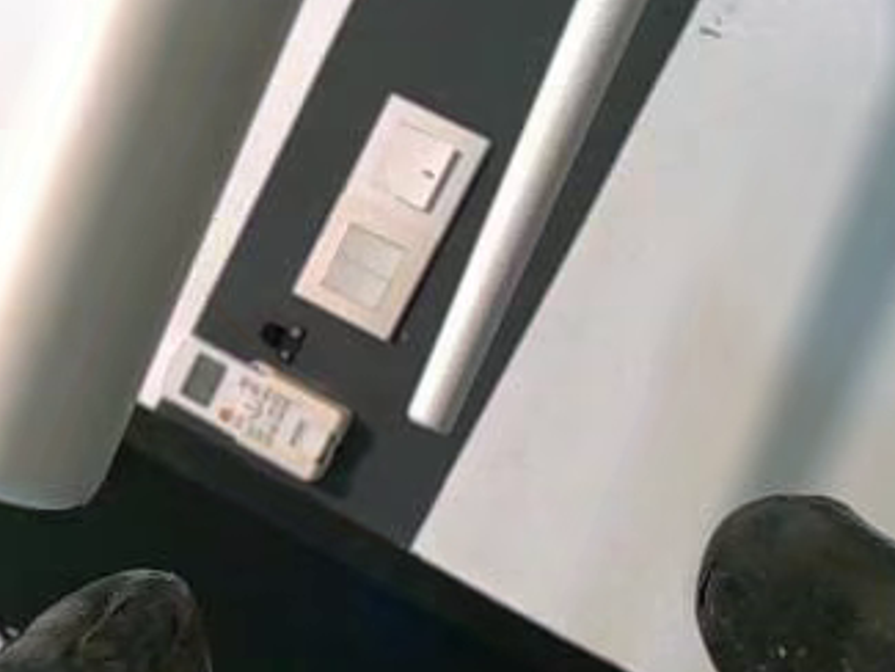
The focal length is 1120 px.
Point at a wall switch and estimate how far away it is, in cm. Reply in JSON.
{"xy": [417, 163], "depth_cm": 76.8}
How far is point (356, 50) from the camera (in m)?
0.775
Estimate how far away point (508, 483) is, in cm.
78.2
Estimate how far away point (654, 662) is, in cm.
77.6
